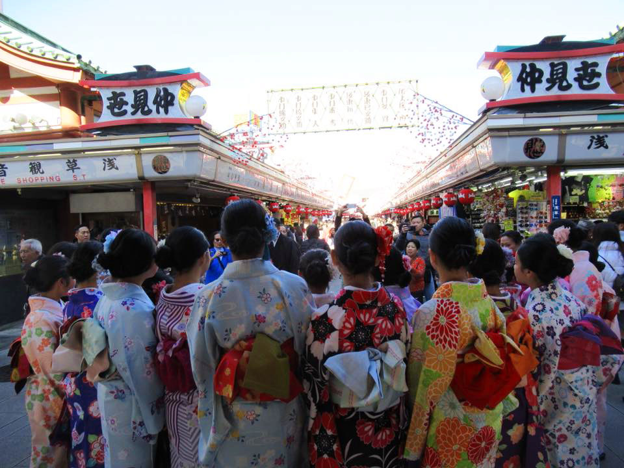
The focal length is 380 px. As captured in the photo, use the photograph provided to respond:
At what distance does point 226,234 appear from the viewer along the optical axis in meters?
1.93

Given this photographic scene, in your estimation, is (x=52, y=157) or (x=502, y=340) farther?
(x=52, y=157)

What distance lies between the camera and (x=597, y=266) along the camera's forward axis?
3.43 m

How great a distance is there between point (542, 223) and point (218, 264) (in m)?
6.30

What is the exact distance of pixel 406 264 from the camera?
357 cm

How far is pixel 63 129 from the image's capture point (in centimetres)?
883

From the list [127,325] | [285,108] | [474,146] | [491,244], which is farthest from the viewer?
[285,108]

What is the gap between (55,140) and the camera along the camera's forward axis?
25.0 ft

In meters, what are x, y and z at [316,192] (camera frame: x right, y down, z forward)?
(0.39, -3.31, 30.42)

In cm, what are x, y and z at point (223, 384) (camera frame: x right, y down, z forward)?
(-40, 68, 172)

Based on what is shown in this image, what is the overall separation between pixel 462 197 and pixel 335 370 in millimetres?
8234

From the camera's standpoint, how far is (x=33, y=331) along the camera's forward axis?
101 inches

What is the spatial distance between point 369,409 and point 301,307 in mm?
553

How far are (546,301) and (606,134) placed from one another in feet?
19.2

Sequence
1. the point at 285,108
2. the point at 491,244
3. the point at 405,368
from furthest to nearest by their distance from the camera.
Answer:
the point at 285,108 > the point at 491,244 > the point at 405,368

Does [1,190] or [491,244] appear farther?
[1,190]

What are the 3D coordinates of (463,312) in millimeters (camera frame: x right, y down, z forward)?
(714, 373, 1790)

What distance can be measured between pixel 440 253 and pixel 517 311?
26.2 inches

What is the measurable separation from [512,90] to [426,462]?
718 cm

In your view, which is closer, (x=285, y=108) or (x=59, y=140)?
(x=59, y=140)

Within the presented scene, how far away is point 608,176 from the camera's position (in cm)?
910

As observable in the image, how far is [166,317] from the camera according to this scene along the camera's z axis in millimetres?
2100

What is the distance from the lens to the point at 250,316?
5.83 feet
